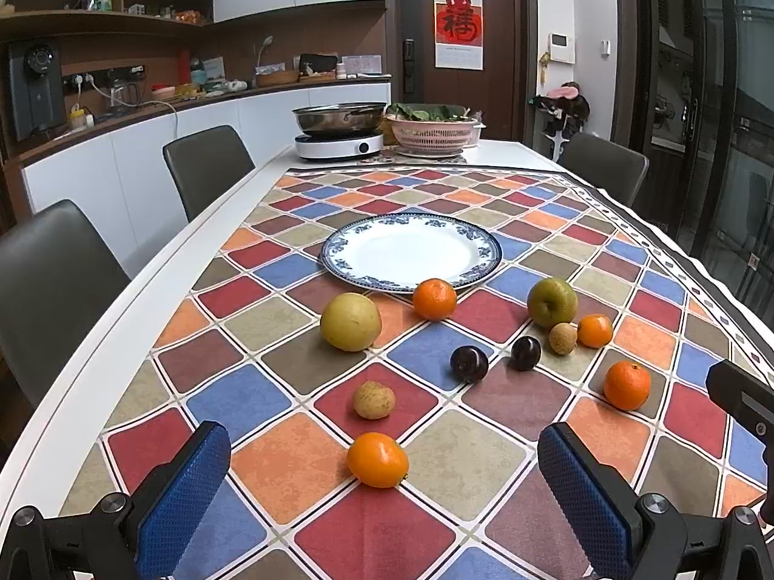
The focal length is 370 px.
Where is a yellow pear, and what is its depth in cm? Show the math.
Location: (350, 321)
Opposite edges: (324, 309), (378, 336)
Size in the image = √((378 - 324)² + (336 - 309)²) = 60 px
Actual size ≈ 4.8 cm
Depth = focal length · actual size / size in the image = 370 · 4.8 / 60 = 29.6 cm
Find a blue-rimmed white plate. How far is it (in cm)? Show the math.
Location: (486, 247)
Opposite edges: (320, 260), (500, 246)
Size in the image = √((500 - 320)² + (260 - 246)²) = 181 px
Actual size ≈ 22.0 cm
Depth = focal length · actual size / size in the image = 370 · 22.0 / 181 = 45.0 cm
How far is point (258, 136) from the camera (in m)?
1.909
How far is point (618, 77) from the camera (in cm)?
141.5
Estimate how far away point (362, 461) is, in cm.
20.1
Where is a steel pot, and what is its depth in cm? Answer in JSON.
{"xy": [338, 135], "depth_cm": 90.4}
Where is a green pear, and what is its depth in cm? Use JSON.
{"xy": [552, 303], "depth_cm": 30.8}
